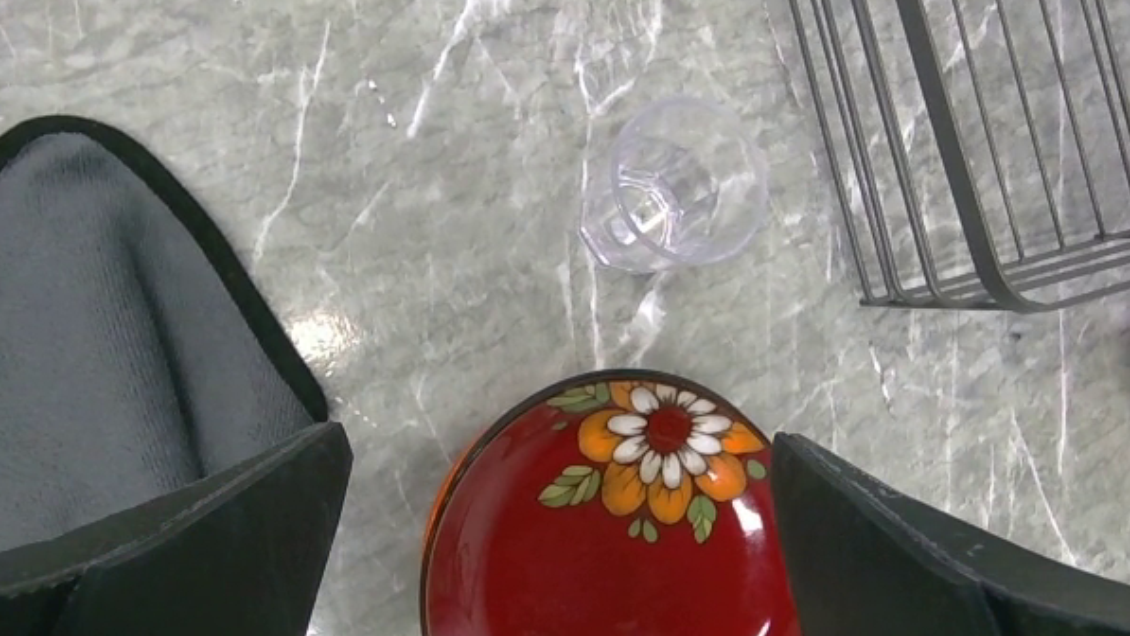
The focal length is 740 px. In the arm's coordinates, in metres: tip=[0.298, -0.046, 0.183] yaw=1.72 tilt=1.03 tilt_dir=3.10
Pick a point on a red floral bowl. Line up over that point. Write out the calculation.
Red floral bowl: pixel (612, 623)
Spot straight below the gripper: (464, 444)
Error right in the image: about 0.061 m
Error up in the image: about -0.070 m
Image right, in the arm's axes = (cos(yaw), sin(yaw)) = (cos(1.72), sin(1.72)) = (-0.149, 0.989)
Image up, in the arm's axes = (-sin(yaw), cos(yaw)) = (-0.989, -0.149)
Move = error right * image right + error up * image up = 0.061 * (-0.149, 0.989) + (-0.070) * (-0.989, -0.149) = (0.060, 0.071) m
Target = tip + move = (0.298, -0.046) + (0.060, 0.071) = (0.358, 0.025) m
Length of the move = sqrt(0.060^2 + 0.071^2) = 0.093 m
Lined up before the move (within 0.02 m)? 0.093 >= 0.02, so no
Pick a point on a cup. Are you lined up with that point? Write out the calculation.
Cup: pixel (678, 194)
Spot straight below the gripper: (464, 444)
Error right in the image: about 0.103 m
Error up in the image: about 0.120 m
Image right, in the arm's axes = (cos(yaw), sin(yaw)) = (cos(1.72), sin(1.72)) = (-0.149, 0.989)
Image up, in the arm's axes = (-sin(yaw), cos(yaw)) = (-0.989, -0.149)
Move = error right * image right + error up * image up = 0.103 * (-0.149, 0.989) + 0.120 * (-0.989, -0.149) = (-0.134, 0.084) m
Target = tip + move = (0.298, -0.046) + (-0.134, 0.084) = (0.164, 0.038) m
Length of the move = sqrt((-0.134)^2 + 0.084^2) = 0.158 m
Lined up (within 0.02 m)? 0.158 >= 0.02, so no
